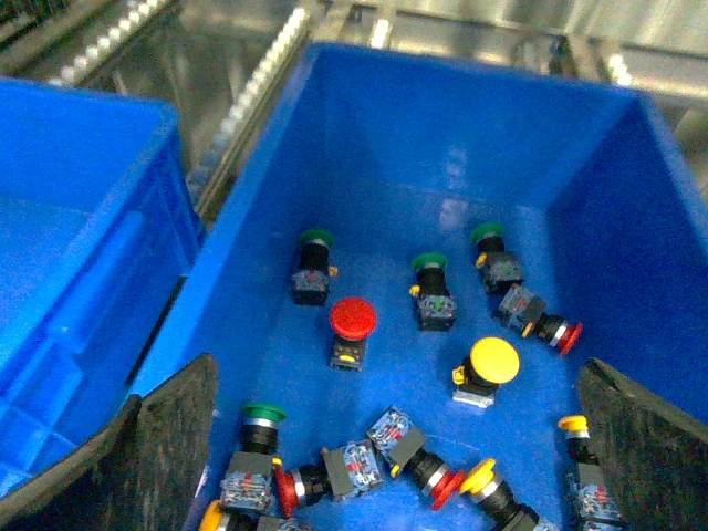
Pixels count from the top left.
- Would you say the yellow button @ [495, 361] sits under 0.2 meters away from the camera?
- nope
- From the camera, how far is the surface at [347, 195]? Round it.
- roughly 55 centimeters
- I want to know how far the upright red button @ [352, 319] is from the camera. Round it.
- roughly 37 centimeters
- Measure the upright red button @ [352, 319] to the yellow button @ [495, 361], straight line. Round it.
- roughly 12 centimeters
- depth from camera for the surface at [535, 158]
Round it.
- roughly 51 centimeters
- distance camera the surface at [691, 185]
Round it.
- roughly 36 centimeters
